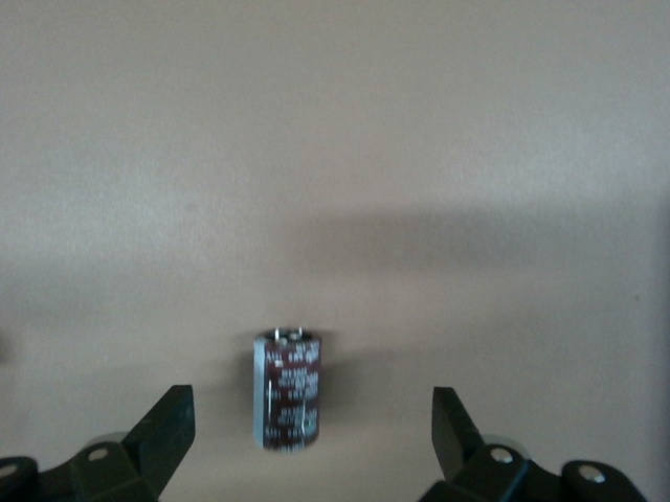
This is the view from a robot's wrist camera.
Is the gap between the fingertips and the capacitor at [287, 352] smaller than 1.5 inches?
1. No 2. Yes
2.
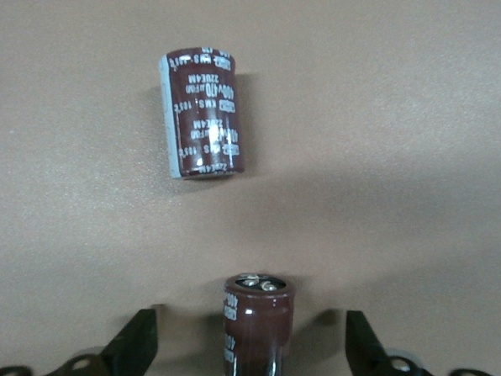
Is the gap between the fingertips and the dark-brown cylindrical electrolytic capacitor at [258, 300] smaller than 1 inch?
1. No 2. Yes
1.
